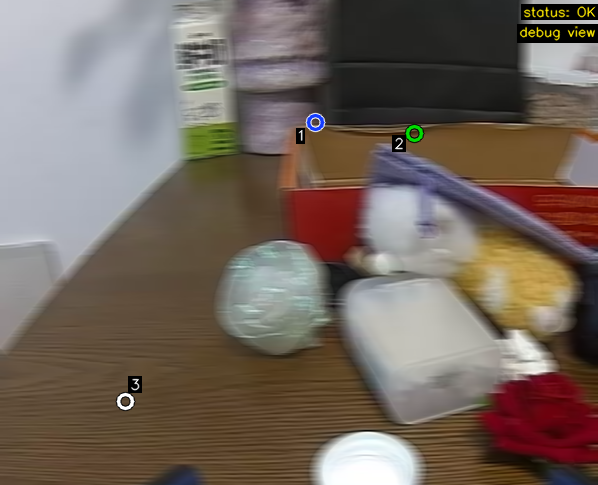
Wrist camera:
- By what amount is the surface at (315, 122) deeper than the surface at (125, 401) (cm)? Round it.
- ~49 centimeters.
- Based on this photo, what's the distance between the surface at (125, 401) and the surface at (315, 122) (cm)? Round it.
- ~57 centimeters.
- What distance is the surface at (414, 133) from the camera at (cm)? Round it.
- ~59 centimeters.
